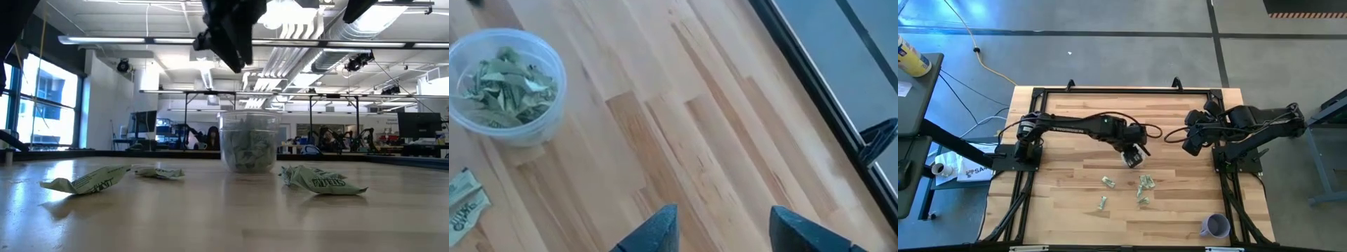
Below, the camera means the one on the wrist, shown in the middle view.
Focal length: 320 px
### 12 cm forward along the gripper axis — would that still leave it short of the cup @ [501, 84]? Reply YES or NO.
YES

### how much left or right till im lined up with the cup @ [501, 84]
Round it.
8 in to the left

